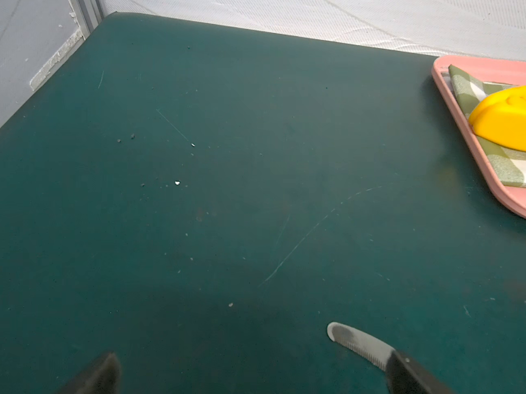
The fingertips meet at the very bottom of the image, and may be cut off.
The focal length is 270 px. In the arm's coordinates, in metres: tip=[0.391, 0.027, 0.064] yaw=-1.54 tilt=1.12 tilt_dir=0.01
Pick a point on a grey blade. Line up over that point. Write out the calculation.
Grey blade: pixel (364, 344)
Spot straight below the gripper: (249, 391)
Offset right in the image ≈ 0.064 m
Offset up in the image ≈ 0.021 m
Image right, in the arm's axes = (cos(yaw), sin(yaw)) = (cos(-1.54), sin(-1.54)) = (0.031, -1.000)
Image up, in the arm's axes = (-sin(yaw), cos(yaw)) = (1.000, 0.031)
Move = offset right · image right + offset up · image up = 0.064 · (0.031, -1.000) + 0.021 · (1.000, 0.031) = (0.023, -0.063) m
Goal = tip + move = (0.391, 0.027) + (0.023, -0.063) = (0.414, -0.036) m
Length of the move = √(0.023² + (-0.063)²) = 0.067 m
Already lined up (within 0.02 m)? 0.067 ≥ 0.02, so no
